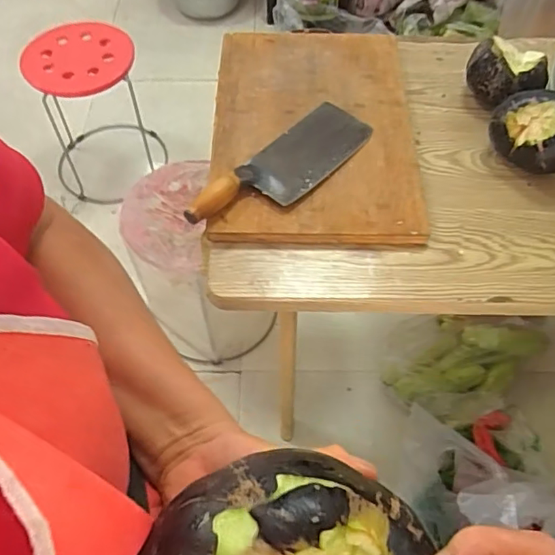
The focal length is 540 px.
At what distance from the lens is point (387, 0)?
6.676ft

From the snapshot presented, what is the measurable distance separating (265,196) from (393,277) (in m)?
0.217

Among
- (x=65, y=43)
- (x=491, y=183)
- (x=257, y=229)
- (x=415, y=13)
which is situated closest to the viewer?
(x=257, y=229)

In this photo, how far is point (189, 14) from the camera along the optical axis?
2158 mm

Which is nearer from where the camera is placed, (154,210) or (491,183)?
(491,183)

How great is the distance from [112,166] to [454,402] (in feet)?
4.123

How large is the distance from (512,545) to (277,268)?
1.836ft

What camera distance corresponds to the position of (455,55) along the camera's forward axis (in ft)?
3.340

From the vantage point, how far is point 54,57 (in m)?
1.385

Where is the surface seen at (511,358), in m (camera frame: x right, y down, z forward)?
(0.588, 0.204, 1.361)

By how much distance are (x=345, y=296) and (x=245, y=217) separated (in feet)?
0.592

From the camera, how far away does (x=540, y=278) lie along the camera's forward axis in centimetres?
75.4

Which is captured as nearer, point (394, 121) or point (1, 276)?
point (1, 276)

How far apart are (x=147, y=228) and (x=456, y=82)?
0.669m

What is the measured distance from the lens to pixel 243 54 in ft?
3.139

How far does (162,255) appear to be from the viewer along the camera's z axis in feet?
3.662

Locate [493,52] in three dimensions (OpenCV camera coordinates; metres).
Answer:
(0.350, -0.365, 0.878)

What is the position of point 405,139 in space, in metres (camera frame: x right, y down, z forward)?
(0.210, -0.225, 0.886)

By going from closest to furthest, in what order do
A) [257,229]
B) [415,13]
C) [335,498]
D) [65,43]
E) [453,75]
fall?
[335,498] < [257,229] < [453,75] < [65,43] < [415,13]

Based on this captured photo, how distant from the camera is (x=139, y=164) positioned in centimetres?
176.2

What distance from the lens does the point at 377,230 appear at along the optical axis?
766 mm

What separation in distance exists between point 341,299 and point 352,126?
312 mm

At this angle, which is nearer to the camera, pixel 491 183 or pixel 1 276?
pixel 1 276
